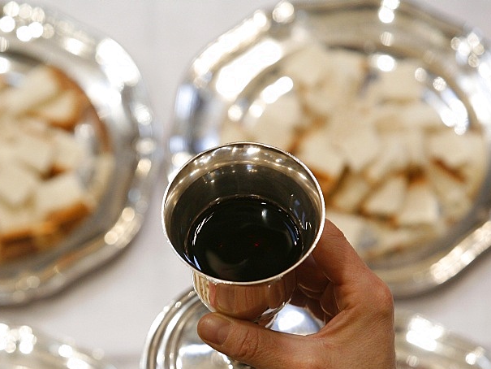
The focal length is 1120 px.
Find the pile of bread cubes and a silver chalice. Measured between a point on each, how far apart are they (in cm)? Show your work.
Pile of bread cubes: pixel (370, 141), depth ≈ 78.2 cm
Silver chalice: pixel (239, 291), depth ≈ 56.2 cm
Gap across the image ≈ 14.5 cm
Depth gap = 78.2 - 56.2 = 22.0 cm
Distance = √(gap across the image² + depth gap²) = √(14.5² + 22.0²) = 26.3 cm
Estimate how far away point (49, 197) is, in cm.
79.5
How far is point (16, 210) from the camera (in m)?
0.80
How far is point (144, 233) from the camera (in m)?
0.81
